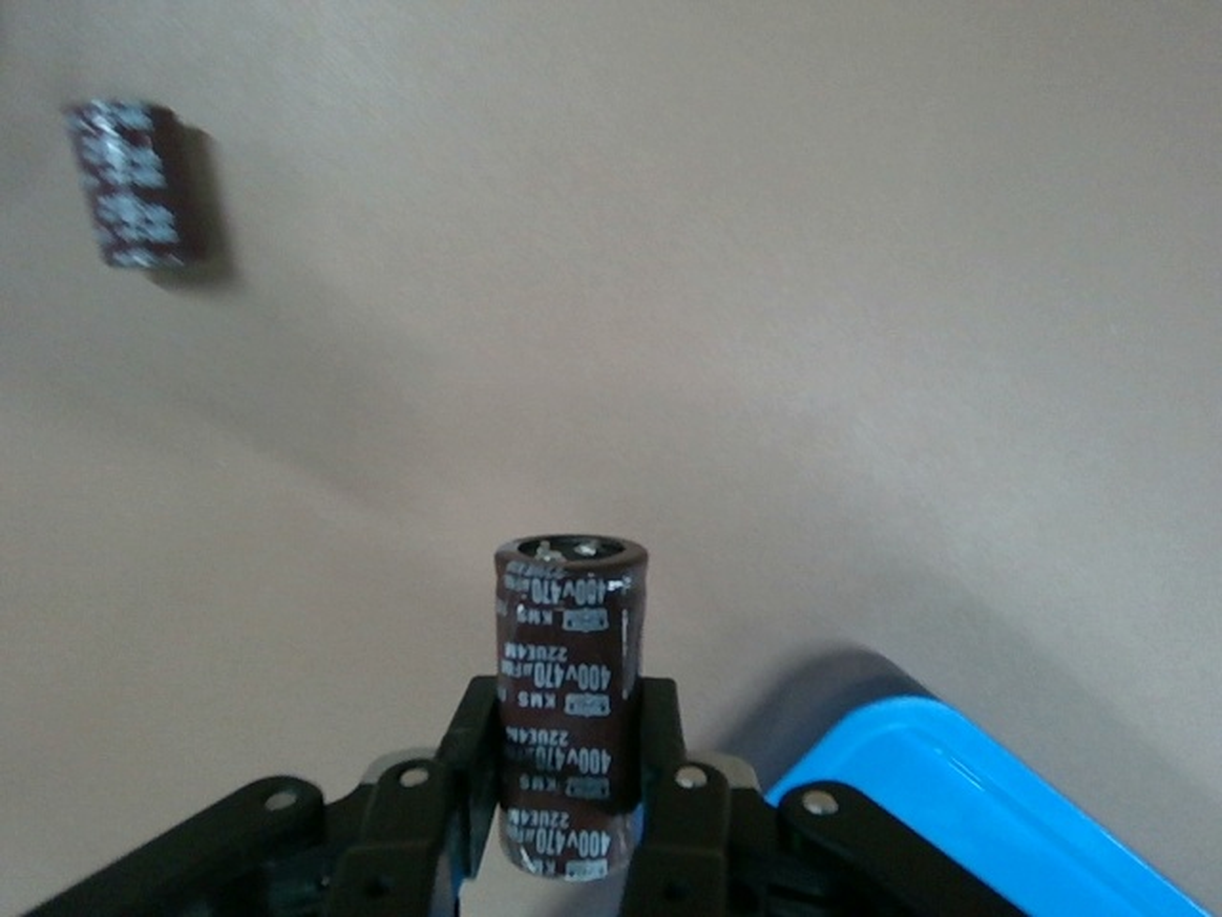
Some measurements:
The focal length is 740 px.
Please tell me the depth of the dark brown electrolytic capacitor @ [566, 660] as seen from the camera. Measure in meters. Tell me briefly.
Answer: The distance between the lens and the dark brown electrolytic capacitor @ [566, 660] is 0.130 m.
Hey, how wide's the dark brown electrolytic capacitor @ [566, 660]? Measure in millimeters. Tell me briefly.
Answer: The breadth of the dark brown electrolytic capacitor @ [566, 660] is about 25 mm.
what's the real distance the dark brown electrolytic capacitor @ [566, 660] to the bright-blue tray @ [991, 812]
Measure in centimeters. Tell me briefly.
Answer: Between the dark brown electrolytic capacitor @ [566, 660] and the bright-blue tray @ [991, 812], the distance is 31.4 cm.
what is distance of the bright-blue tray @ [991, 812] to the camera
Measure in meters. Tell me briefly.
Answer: Relative to the camera, the bright-blue tray @ [991, 812] sits at a depth of 0.347 m.
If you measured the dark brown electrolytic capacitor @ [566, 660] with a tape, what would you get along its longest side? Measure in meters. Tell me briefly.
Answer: The maximum extent of the dark brown electrolytic capacitor @ [566, 660] is roughly 0.064 m.
